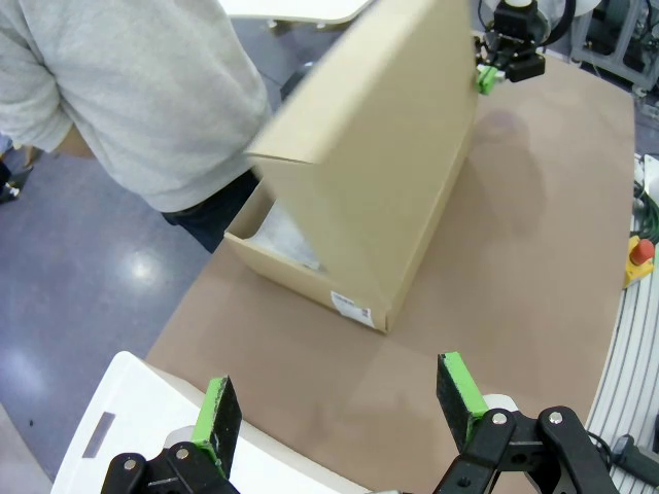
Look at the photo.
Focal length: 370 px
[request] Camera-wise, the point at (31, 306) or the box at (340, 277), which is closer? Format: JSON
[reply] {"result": "box at (340, 277)"}
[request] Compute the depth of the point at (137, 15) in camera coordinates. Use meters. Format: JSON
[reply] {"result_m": 0.359}
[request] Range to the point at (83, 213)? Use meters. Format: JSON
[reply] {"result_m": 1.825}
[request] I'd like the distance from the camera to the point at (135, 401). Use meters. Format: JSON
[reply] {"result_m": 0.409}
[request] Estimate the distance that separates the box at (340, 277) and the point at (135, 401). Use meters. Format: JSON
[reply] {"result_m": 0.313}
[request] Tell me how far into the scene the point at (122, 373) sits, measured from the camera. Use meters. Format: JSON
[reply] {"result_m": 0.359}
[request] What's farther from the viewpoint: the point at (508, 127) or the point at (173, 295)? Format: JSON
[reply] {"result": "point at (173, 295)"}
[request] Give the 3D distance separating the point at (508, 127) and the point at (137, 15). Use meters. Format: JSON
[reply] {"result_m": 0.615}
